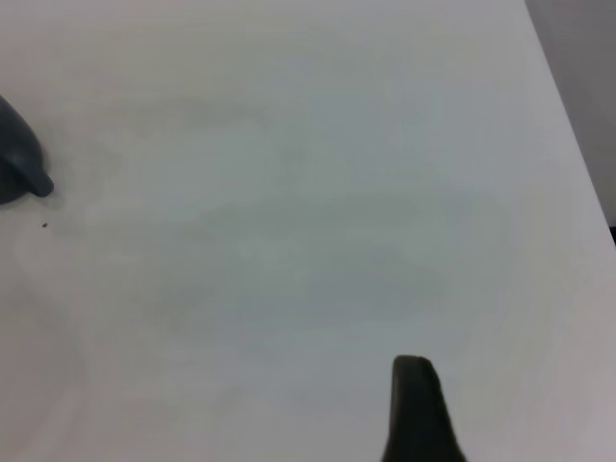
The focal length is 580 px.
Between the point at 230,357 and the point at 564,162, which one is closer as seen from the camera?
the point at 230,357

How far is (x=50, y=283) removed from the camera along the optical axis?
1.677 feet

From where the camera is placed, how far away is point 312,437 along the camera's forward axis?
452 mm

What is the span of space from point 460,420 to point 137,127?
1.335ft

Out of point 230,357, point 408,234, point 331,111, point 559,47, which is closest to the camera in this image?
point 230,357

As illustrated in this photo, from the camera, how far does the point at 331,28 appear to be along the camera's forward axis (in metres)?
0.662

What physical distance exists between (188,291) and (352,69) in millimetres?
301

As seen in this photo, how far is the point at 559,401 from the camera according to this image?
468 millimetres

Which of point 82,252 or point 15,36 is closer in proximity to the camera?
point 82,252

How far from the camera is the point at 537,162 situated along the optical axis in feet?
1.896

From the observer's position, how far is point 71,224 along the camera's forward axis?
0.539 m

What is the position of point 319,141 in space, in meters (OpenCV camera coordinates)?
(0.016, -0.096, 0.588)

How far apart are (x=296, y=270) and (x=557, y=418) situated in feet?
0.786

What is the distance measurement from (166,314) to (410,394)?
0.415 meters

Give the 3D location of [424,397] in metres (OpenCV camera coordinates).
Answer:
(0.022, 0.029, 0.106)

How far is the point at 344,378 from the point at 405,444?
0.390 metres

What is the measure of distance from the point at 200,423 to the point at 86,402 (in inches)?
3.63

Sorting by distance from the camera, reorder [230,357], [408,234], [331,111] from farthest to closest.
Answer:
1. [331,111]
2. [408,234]
3. [230,357]

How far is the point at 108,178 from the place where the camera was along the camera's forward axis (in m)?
0.563

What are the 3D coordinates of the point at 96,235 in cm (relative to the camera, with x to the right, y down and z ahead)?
(-18.7, -0.1, 53.3)

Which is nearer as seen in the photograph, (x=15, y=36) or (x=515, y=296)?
(x=515, y=296)

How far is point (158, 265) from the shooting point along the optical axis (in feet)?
1.705

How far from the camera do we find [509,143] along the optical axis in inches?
23.14
